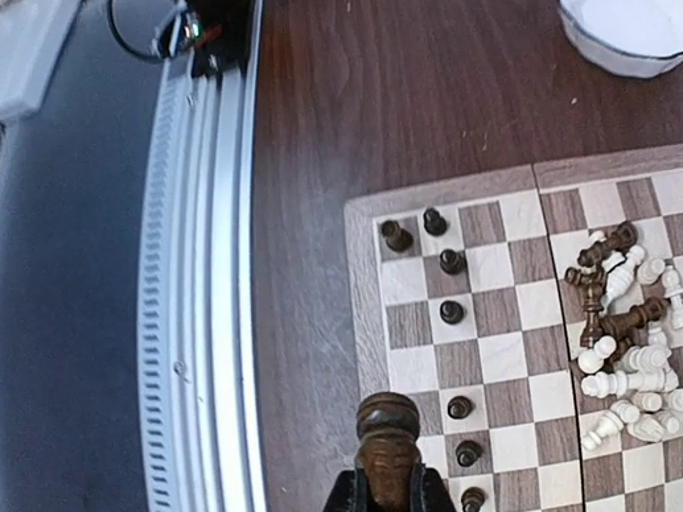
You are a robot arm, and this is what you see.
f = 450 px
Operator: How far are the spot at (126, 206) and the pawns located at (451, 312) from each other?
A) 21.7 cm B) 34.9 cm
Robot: B)
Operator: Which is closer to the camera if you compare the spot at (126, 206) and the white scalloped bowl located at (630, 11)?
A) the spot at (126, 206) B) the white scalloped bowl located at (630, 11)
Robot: B)
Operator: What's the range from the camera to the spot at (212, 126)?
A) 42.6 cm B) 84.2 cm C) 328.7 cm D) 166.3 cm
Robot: A)
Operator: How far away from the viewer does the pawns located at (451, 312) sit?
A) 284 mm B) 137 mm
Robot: A)
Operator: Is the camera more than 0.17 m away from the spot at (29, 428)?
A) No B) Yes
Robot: B)
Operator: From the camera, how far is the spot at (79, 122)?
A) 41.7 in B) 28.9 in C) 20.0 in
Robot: C)
